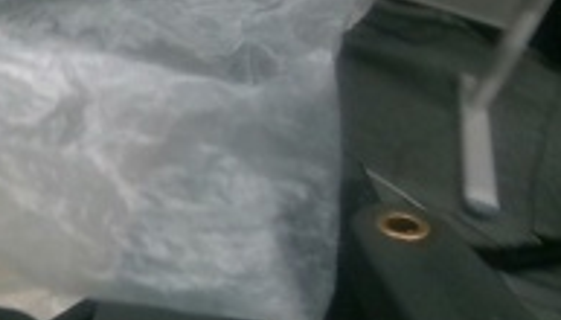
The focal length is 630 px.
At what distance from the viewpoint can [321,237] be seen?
0.266 ft

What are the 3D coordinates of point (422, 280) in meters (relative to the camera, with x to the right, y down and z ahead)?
(0.014, 0.012, 0.067)

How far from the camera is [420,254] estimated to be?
72 millimetres

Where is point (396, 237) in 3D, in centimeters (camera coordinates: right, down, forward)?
(1.3, 0.9, 7.4)

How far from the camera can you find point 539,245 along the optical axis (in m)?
1.345

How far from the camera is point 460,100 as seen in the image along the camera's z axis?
1.698m

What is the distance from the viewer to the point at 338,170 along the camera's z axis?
8.9 centimetres

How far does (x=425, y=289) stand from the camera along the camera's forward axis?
0.217 feet

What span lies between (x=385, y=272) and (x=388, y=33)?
1861 millimetres

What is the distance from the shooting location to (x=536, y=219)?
1469 millimetres

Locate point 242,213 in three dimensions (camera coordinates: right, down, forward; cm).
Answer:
(-0.5, 0.7, 8.3)

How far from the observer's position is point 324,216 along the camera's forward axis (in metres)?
0.083

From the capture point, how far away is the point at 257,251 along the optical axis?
79mm
